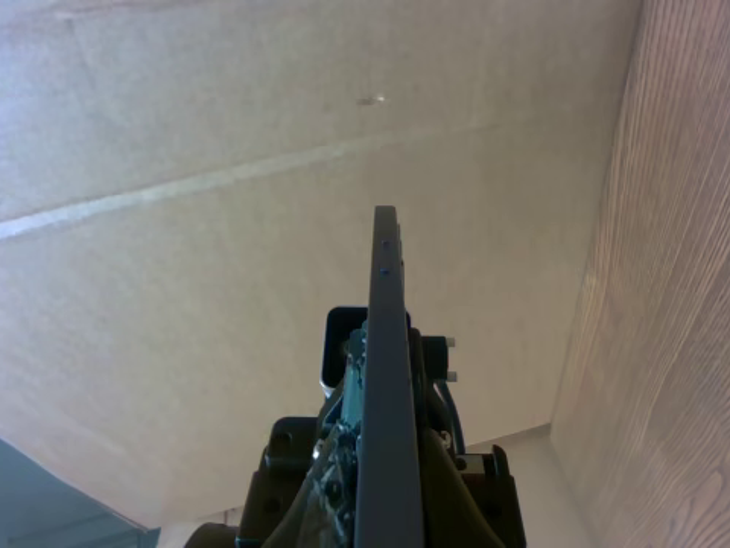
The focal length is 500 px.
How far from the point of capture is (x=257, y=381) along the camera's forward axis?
64.2 centimetres

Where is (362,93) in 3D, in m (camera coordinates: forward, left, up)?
(0.397, 0.001, 0.145)

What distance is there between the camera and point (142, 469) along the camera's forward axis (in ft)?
2.43

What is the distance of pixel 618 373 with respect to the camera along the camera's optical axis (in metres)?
0.59

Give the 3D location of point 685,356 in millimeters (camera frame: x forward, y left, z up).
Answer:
(445, -304, -79)

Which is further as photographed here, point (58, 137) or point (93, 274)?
point (93, 274)

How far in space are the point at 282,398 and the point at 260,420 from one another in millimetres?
60

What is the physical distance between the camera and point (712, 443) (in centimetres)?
44.0

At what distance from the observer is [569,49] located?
0.40m

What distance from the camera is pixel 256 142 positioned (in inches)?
16.20

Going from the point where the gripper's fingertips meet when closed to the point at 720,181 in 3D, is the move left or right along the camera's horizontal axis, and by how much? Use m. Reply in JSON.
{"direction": "right", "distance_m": 0.256}

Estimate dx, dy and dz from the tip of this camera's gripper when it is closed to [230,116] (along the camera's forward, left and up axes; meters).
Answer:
(0.298, 0.111, 0.158)

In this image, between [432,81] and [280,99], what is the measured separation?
0.404ft

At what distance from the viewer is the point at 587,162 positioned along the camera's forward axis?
0.48m

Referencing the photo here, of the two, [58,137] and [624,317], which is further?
[624,317]

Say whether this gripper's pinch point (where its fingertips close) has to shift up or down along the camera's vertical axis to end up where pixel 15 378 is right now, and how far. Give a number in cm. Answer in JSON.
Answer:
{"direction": "down", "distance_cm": 7.9}

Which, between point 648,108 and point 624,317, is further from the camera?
point 624,317

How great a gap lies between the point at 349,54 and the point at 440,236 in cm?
21.5

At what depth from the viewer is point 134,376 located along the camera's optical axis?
59.1cm

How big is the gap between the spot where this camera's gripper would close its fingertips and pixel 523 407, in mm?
809

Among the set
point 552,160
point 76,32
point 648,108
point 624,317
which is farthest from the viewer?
point 624,317

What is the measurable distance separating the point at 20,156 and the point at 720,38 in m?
0.51

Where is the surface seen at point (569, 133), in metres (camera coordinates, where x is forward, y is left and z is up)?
(0.456, -0.195, 0.134)

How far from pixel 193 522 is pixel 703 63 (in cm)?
99.3

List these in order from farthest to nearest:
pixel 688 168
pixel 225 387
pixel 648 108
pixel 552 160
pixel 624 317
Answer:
1. pixel 225 387
2. pixel 624 317
3. pixel 552 160
4. pixel 648 108
5. pixel 688 168

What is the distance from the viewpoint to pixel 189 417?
67.1 centimetres

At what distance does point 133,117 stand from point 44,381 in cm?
35.2
